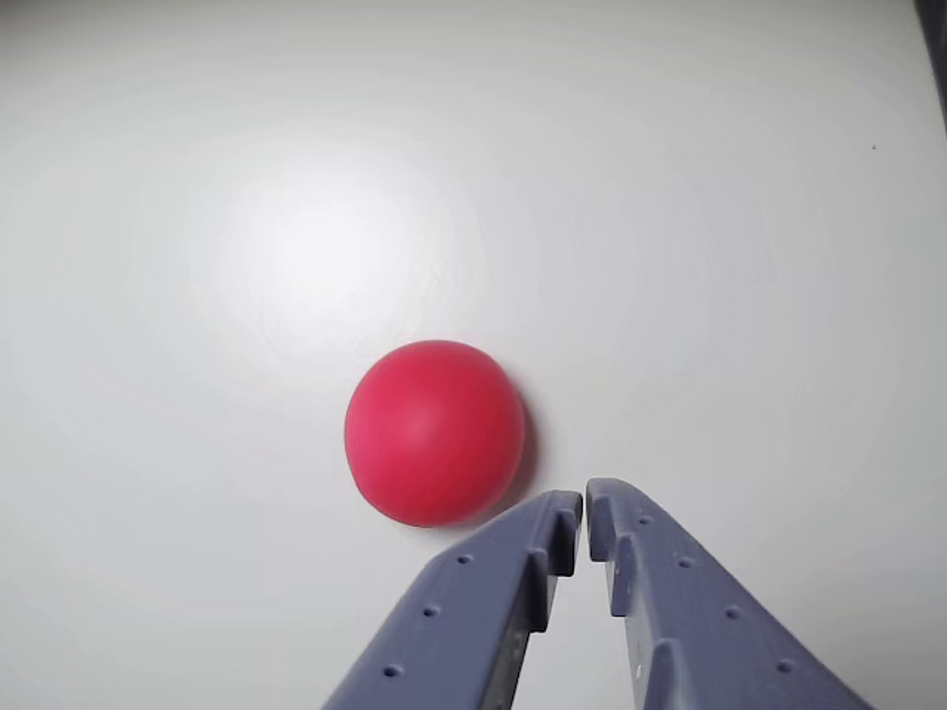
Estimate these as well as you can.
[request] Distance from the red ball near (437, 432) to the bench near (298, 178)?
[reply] approximately 13.3 cm
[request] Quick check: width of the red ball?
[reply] approximately 5.7 cm
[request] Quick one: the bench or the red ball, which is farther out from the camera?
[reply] the bench
